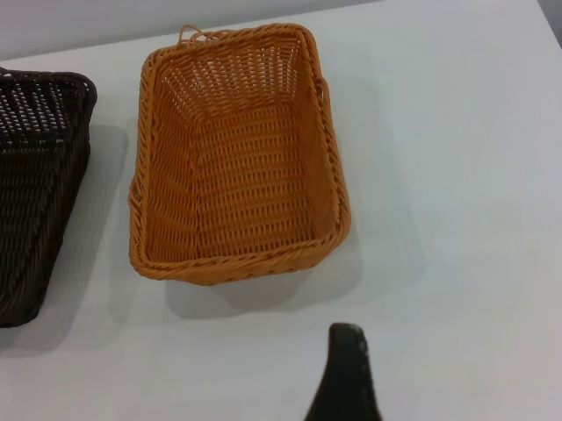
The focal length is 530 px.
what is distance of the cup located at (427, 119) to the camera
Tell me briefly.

I can't see the cup here.

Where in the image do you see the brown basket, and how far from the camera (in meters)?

(238, 157), 0.607 m

